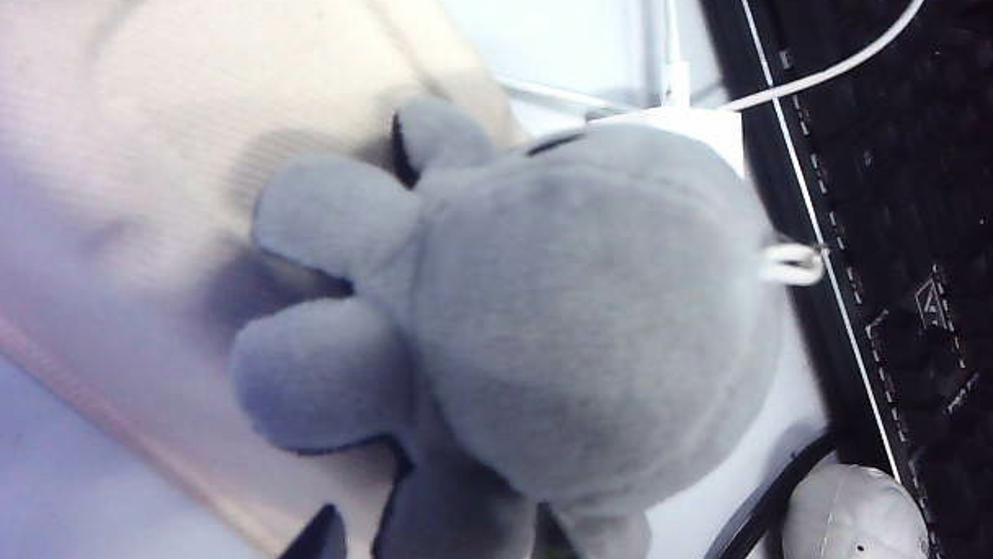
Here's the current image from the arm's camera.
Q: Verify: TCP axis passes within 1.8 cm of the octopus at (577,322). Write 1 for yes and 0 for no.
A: 0
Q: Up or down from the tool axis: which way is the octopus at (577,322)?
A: up
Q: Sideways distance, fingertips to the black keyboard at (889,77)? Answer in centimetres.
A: right: 15.2
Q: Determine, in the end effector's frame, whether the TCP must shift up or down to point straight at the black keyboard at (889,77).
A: down
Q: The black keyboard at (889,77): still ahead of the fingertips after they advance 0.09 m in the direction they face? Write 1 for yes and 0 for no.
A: 1
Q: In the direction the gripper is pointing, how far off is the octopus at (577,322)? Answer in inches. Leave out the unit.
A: 0.3
